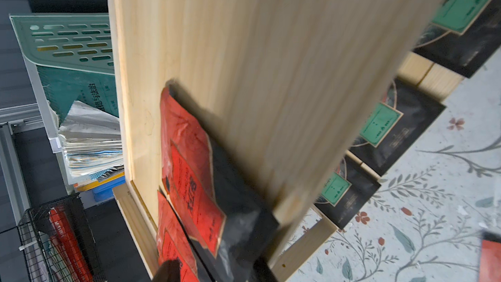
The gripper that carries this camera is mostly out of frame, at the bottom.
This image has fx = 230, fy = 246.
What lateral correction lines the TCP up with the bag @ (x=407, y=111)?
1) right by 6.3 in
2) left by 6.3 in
1)
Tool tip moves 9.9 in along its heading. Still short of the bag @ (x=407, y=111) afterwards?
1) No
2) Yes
1)
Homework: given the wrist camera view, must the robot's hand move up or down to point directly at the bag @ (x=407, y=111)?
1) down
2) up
2)
